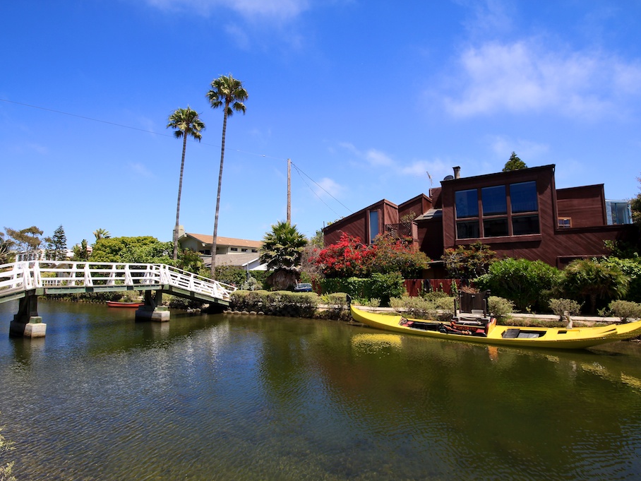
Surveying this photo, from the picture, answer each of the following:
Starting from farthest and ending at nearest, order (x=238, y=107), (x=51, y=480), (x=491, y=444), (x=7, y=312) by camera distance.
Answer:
(x=238, y=107), (x=7, y=312), (x=491, y=444), (x=51, y=480)

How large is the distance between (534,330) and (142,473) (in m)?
15.1

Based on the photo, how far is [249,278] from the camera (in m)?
40.2

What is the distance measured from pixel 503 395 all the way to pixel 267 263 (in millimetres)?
23284

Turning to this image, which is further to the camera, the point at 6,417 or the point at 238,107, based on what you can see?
the point at 238,107

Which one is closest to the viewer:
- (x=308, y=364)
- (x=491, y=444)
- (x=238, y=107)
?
(x=491, y=444)

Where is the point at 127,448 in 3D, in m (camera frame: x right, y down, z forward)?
(-3.74, 4.03, 7.42)

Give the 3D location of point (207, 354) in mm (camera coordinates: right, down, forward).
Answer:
(-4551, 4631, 15477)

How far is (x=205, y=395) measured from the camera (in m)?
10.5

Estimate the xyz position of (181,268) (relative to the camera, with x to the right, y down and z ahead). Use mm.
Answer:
(-14993, 2993, 41401)

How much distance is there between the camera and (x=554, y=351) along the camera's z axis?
15.3 m

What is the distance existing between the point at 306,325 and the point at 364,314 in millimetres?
4128

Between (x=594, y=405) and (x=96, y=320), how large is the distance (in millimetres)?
27069

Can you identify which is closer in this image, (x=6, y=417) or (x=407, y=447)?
(x=407, y=447)

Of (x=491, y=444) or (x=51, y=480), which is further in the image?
(x=491, y=444)

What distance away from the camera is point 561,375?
12.2m

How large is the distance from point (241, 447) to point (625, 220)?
1530 inches

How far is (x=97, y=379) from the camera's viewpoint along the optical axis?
12.0m

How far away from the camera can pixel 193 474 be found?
256 inches

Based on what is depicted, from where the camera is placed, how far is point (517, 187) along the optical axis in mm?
25560

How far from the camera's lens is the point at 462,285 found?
24.1m

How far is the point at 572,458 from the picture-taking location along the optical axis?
277 inches

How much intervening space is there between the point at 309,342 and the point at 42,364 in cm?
1031
